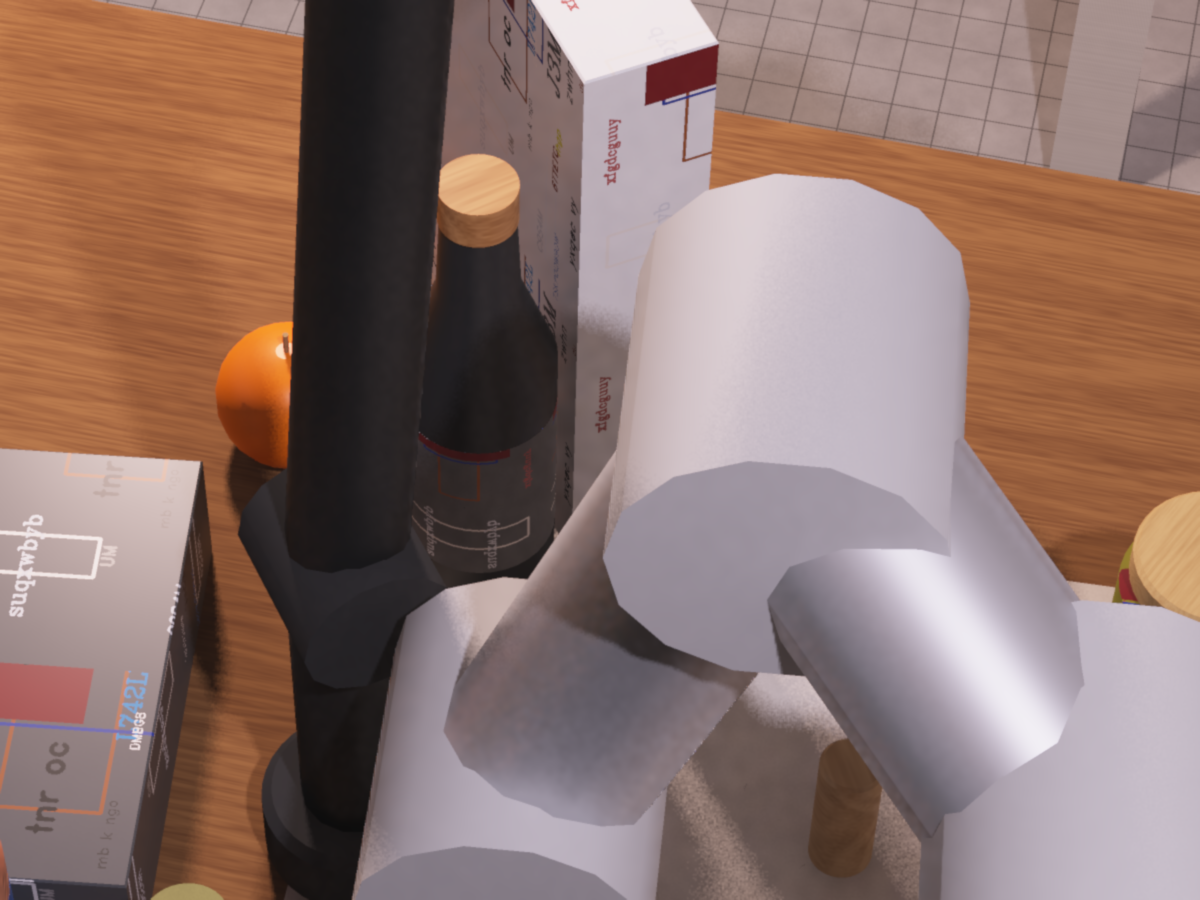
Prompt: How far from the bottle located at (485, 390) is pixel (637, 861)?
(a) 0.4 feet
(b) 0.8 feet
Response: b

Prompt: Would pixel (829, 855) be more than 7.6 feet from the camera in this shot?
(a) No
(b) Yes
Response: a

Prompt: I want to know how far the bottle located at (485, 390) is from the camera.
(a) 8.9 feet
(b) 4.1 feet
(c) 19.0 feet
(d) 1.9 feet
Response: b

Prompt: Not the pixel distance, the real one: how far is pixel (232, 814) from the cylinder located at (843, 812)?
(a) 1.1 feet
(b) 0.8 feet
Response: b

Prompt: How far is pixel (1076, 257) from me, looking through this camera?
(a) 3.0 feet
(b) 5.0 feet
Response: b

